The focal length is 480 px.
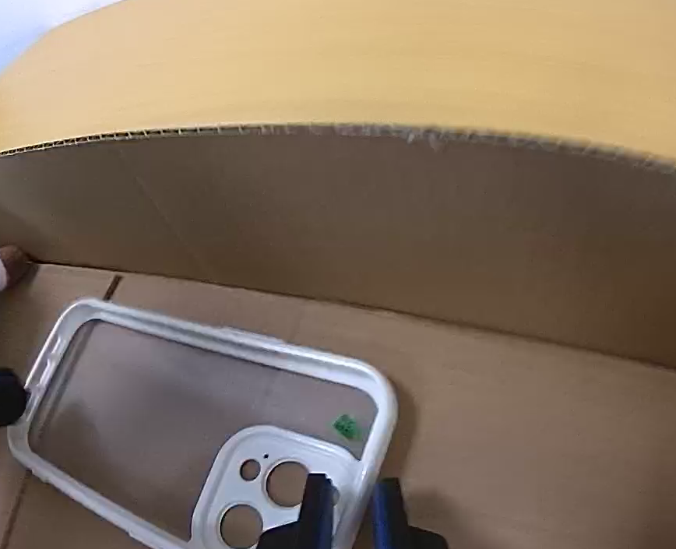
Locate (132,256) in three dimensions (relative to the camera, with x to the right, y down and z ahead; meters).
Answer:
(-0.085, -0.010, 0.188)

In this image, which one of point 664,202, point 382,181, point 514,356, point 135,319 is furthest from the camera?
point 135,319

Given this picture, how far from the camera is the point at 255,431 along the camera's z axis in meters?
0.142

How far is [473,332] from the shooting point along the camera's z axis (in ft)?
0.496

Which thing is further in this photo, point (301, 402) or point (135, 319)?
point (135, 319)

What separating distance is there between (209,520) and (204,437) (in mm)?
29

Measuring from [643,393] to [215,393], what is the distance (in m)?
0.144

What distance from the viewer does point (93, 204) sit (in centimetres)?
16.0

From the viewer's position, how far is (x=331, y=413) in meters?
0.143

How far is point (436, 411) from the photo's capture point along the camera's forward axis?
0.138 meters

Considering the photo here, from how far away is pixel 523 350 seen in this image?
0.144 metres

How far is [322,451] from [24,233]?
0.180m

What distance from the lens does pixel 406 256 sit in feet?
0.439

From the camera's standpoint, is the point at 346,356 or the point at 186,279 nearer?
the point at 346,356

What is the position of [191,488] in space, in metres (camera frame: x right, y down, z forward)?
(-0.048, 0.067, 0.138)

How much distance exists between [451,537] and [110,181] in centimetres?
15.2

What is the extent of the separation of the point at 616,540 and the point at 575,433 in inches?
1.40

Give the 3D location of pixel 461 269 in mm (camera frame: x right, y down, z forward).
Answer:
(34, -2, 130)

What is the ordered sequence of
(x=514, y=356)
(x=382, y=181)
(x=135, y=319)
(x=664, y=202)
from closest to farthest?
1. (x=664, y=202)
2. (x=382, y=181)
3. (x=514, y=356)
4. (x=135, y=319)

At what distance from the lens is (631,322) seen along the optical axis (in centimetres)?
12.0

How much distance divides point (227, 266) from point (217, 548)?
9.6 cm

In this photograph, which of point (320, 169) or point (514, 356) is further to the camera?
point (514, 356)

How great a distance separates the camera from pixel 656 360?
12.9 cm
